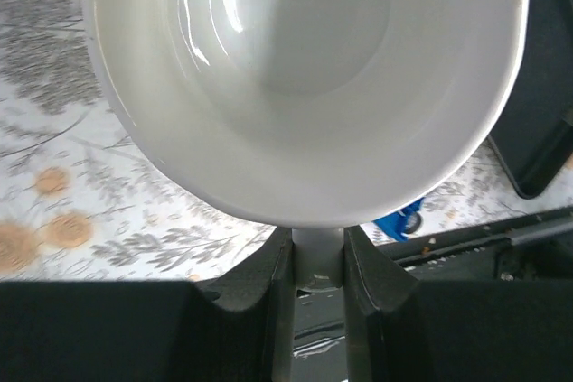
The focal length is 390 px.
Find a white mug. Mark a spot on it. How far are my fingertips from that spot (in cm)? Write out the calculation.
Where the fingertips would meet: pixel (322, 218), depth ≈ 14.9 cm
White mug: pixel (305, 68), depth ≈ 11.6 cm
Forward = object depth - fingertip depth = 11.6 - 14.9 = -3.3 cm
Right of the fingertips ≈ -0.4 cm
Down from the fingertips ≈ -4.9 cm
Straight-line distance = sqrt(forward^2 + right^2 + down^2) = sqrt((-3.3)^2 + (-0.4)^2 + (-4.9)^2) = 5.9 cm
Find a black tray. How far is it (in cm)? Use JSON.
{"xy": [569, 69], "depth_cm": 51.3}
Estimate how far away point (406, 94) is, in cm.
10.3
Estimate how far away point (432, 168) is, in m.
0.093
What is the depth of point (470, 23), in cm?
8.8
